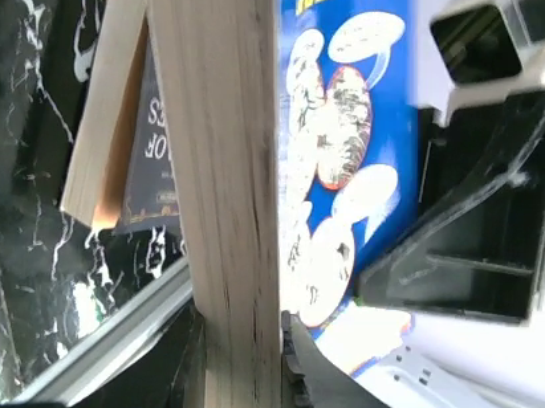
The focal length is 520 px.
Tell which is farther away: the spot at pixel 386,266 or the spot at pixel 105,72.
Answer: the spot at pixel 105,72
How far does the camera sit from the spot at pixel 142,285?
Answer: 0.393 metres
How far is the spot at pixel 138,159 from me, looking through this camera?
Answer: 0.294 metres
At what distance from the camera does the spot at pixel 215,241 appear?
Answer: 0.099 metres
Which is further off, the spot at pixel 116,333 or the spot at pixel 247,252?
Answer: the spot at pixel 116,333
Using depth, how far is the spot at pixel 247,252 from the spot at pixel 215,241?
Answer: 0.007 metres
Judging from the image, how far is the spot at pixel 138,159 from the spot at pixel 105,72?
Answer: 0.049 metres
